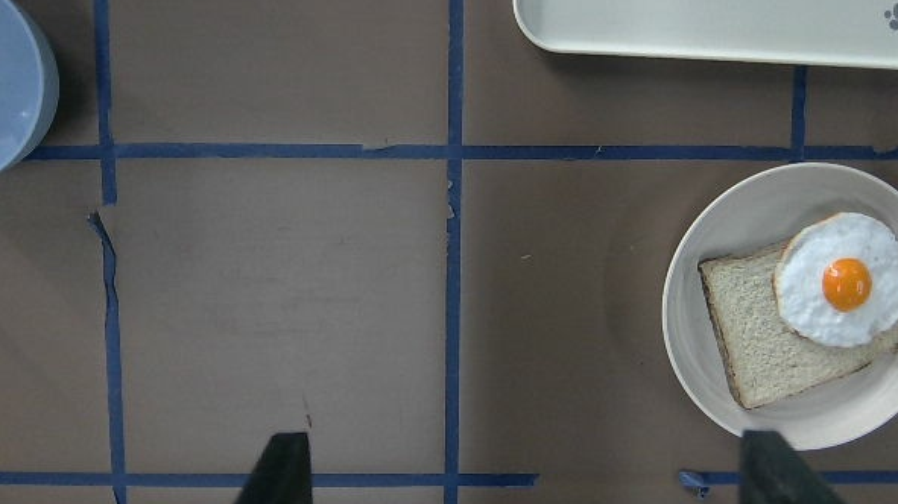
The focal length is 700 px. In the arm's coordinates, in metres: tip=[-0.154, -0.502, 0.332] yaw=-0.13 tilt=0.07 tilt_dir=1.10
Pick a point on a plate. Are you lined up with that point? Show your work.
Plate: pixel (762, 210)
Going straight down, the gripper lands at: (475, 258)
Gap right in the image ≈ 0.199 m
Gap up in the image ≈ 0.029 m
Image right, in the arm's axes = (cos(yaw), sin(yaw)) = (cos(-0.13), sin(-0.13)) = (0.992, -0.130)
Image up, in the arm's axes = (-sin(yaw), cos(yaw)) = (0.130, 0.992)
Move = gap right · image right + gap up · image up = 0.199 · (0.992, -0.130) + 0.029 · (0.130, 0.992) = (0.201, 0.003) m
Goal = tip + move = (-0.154, -0.502) + (0.201, 0.003) = (0.047, -0.499) m
Distance to move = √(0.201² + 0.003²) = 0.201 m
Lined up (within 0.02 m)? 0.201 ≥ 0.02, so no
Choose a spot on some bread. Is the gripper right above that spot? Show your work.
Bread: pixel (772, 362)
Going straight down, the gripper lands at: (475, 258)
Gap right in the image ≈ 0.203 m
Gap up in the image ≈ -0.075 m
Image right, in the arm's axes = (cos(yaw), sin(yaw)) = (cos(-0.13), sin(-0.13)) = (0.992, -0.130)
Image up, in the arm's axes = (-sin(yaw), cos(yaw)) = (0.130, 0.992)
Move = gap right · image right + gap up · image up = 0.203 · (0.992, -0.130) + (-0.075) · (0.130, 0.992) = (0.192, -0.101) m
Goal = tip + move = (-0.154, -0.502) + (0.192, -0.101) = (0.038, -0.603) m
Distance to move = √(0.192² + (-0.101)²) = 0.217 m
Lined up (within 0.02 m)? 0.217 ≥ 0.02, so no
